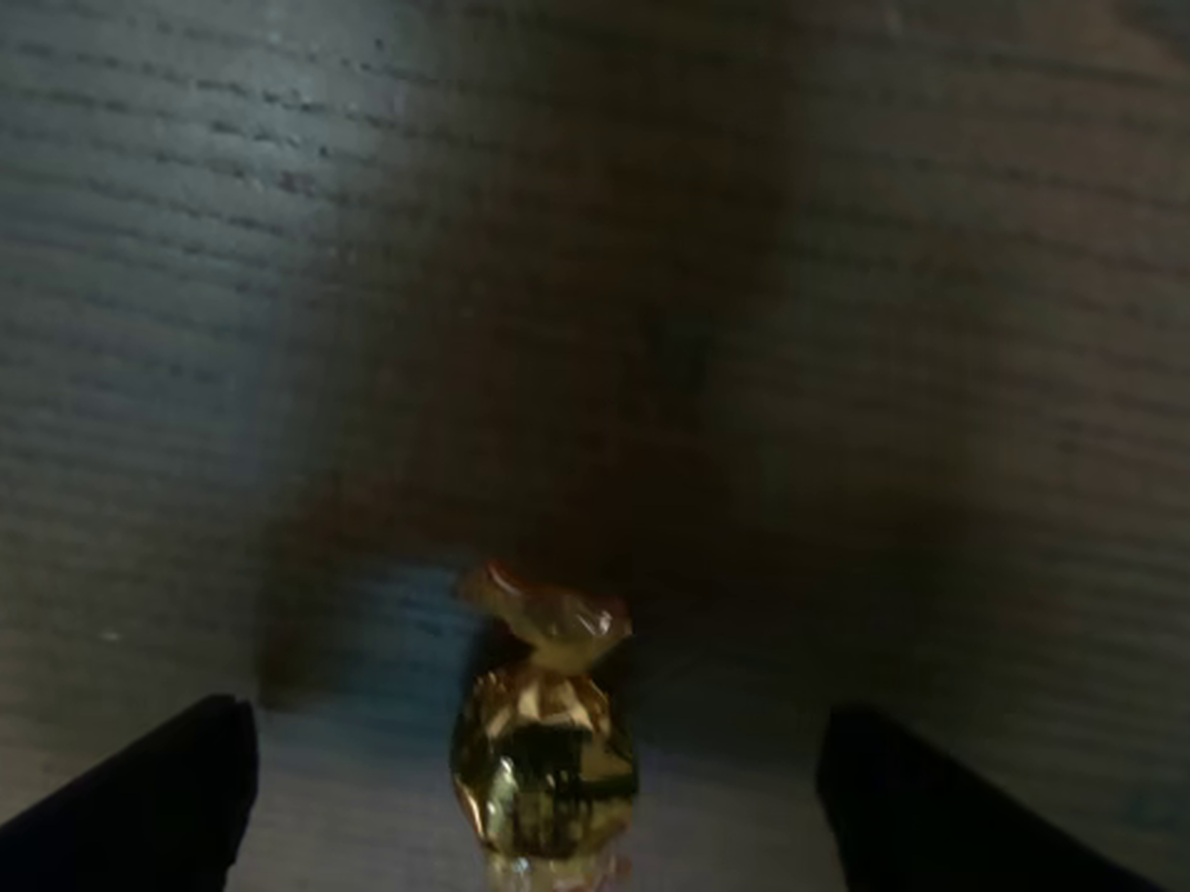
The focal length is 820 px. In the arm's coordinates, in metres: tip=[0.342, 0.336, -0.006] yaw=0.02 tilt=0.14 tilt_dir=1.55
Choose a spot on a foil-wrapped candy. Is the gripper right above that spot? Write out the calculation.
Foil-wrapped candy: pixel (541, 742)
Going straight down, the gripper lands at: (550, 702)
Error right in the image ≈ -0.001 m
Error up in the image ≈ 0.001 m
Image right, in the arm's axes = (cos(yaw), sin(yaw)) = (cos(0.02), sin(0.02)) = (1.000, 0.020)
Image up, in the arm's axes = (-sin(yaw), cos(yaw)) = (-0.020, 1.000)
Move = error right × image right + error up × image up = -0.001 × (1.000, 0.020) + 0.001 × (-0.020, 1.000) = (-0.001, 0.001) m
New position = tip + move = (0.342, 0.336) + (-0.001, 0.001) = (0.341, 0.337) m
Length of the move = √((-0.001)² + 0.001²) = 0.001 m
Lined up (within 0.02 m)? 0.001 < 0.02, so yes
